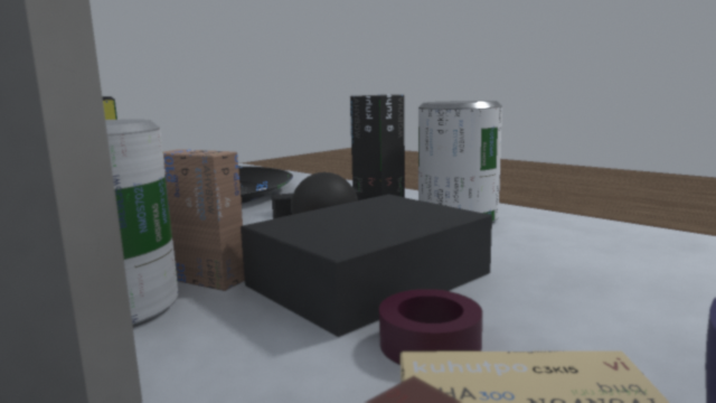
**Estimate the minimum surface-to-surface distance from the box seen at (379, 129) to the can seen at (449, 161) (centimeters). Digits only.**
2

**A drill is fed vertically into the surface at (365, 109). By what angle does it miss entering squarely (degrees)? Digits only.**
90

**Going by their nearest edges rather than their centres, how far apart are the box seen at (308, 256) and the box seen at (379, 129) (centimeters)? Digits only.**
8

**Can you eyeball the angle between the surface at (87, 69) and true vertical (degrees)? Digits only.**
0

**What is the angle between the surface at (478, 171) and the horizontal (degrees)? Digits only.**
90

